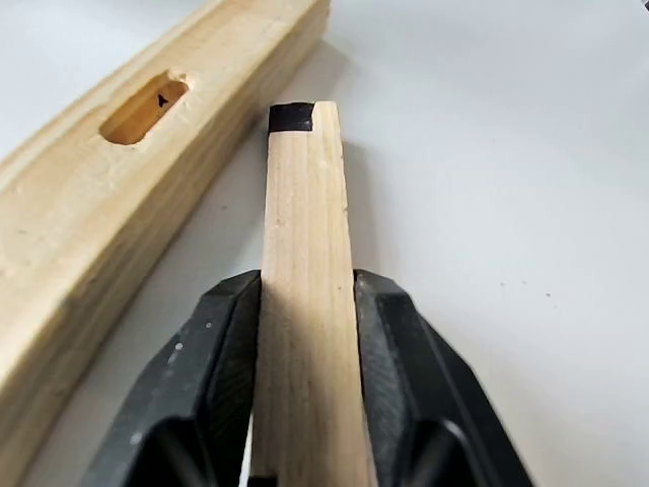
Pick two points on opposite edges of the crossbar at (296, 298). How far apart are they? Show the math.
True size ≈ 2.6 cm
Endpoints: (262, 302), (353, 293)
Apparent size = √((353 - 262)² + (302 - 293)²) = 91 px
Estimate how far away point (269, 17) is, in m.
0.139
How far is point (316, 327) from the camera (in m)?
0.086
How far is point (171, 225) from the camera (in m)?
0.108
